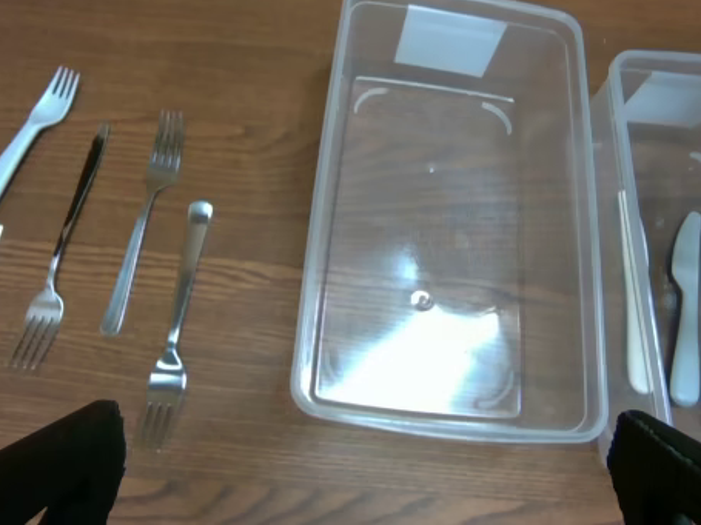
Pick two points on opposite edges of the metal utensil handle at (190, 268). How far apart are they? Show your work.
Actual size ~ 10.4 cm
Endpoints: (181, 328), (202, 201)
Size in the image = sqrt((202 - 181)**2 + (328 - 201)**2) = 129 px
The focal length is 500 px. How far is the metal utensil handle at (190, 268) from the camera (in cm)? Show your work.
Distance = focal length * actual size / size in the image = 500 * 10.4 / 129 = 40.3 cm
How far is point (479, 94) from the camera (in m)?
0.468
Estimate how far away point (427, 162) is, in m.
0.442
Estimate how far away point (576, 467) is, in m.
0.369
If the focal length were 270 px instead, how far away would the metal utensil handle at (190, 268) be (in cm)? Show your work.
Distance = focal length * actual size / size in the image = 270 * 10.4 / 129 = 21.8 cm
